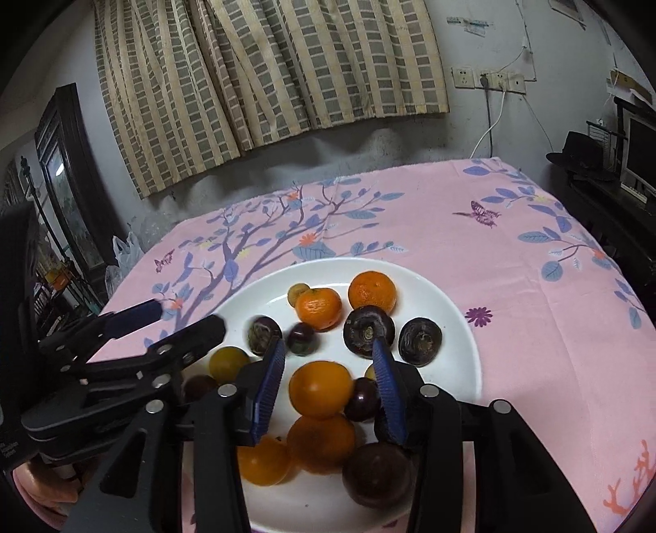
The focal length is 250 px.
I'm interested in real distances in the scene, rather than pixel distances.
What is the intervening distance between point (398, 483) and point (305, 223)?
38.3 centimetres

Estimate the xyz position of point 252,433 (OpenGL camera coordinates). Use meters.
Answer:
(-0.023, -0.045, -0.062)

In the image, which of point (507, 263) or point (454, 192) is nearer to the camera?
point (507, 263)

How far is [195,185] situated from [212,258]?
855mm

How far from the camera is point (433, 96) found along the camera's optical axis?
23.76 inches

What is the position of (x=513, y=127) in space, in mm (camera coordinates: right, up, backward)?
(739, 612, -676)

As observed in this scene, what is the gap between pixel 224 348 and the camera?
200 millimetres

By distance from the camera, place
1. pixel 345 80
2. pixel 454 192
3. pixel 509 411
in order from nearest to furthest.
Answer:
1. pixel 509 411
2. pixel 454 192
3. pixel 345 80

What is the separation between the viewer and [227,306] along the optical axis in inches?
10.15

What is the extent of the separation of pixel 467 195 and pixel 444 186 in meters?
0.051

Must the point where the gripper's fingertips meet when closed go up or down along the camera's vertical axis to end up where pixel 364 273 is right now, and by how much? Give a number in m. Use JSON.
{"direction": "up", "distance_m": 0.042}

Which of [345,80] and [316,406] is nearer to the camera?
[316,406]

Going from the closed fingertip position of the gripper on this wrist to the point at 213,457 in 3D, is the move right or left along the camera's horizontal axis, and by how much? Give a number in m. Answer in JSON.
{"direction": "left", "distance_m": 0.030}

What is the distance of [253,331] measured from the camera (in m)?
0.211

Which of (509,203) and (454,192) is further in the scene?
(454,192)

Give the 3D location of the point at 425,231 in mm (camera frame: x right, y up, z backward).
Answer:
(130, 65, -322)

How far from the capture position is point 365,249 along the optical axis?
320 millimetres

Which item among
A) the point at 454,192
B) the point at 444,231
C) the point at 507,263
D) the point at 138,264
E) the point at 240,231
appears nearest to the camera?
the point at 507,263

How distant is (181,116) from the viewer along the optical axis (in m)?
0.700

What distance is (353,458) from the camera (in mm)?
112

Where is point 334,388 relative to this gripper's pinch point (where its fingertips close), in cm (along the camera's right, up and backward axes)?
(0.2, -2.6, -0.5)

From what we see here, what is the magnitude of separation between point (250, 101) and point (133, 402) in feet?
3.155

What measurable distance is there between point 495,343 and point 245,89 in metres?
0.984

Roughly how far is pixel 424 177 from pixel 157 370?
500 mm

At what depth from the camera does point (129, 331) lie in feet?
0.484

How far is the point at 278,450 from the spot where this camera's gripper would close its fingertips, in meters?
0.079

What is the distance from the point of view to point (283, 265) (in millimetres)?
342
